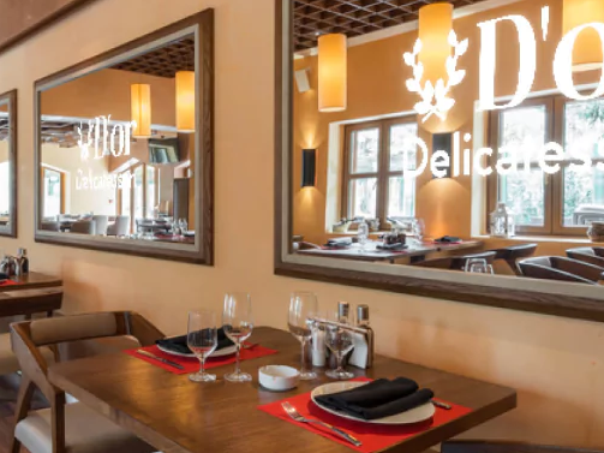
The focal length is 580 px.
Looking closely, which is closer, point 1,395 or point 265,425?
point 265,425

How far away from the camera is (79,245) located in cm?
358

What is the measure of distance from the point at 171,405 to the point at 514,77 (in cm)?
136

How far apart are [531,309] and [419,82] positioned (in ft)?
2.58

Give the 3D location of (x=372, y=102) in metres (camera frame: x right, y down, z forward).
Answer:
(0.22, -0.44, 2.14)

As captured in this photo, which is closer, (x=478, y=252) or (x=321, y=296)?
(x=478, y=252)

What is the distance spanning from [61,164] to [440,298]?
9.30 ft

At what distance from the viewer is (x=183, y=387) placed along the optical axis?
1.67 meters

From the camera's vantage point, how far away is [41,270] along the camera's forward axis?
4003 mm

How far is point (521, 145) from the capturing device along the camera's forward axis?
1.86m

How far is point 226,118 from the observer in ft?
8.48

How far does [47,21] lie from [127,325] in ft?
7.84

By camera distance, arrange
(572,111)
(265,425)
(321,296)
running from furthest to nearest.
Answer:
(321,296)
(572,111)
(265,425)

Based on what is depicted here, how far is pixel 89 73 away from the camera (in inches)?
133

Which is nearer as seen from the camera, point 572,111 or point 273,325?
point 572,111

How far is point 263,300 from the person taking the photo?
2487 millimetres

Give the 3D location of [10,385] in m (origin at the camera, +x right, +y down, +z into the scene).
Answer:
(-2.11, 1.15, 3.84)

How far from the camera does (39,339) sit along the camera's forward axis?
2.24 m

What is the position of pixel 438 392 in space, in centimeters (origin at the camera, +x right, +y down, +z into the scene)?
(34, 45, 172)

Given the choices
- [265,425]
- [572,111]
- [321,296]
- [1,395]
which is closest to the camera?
[265,425]

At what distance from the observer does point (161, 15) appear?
2866mm

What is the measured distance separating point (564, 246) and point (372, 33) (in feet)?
3.08

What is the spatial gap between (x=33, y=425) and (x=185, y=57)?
1.79m
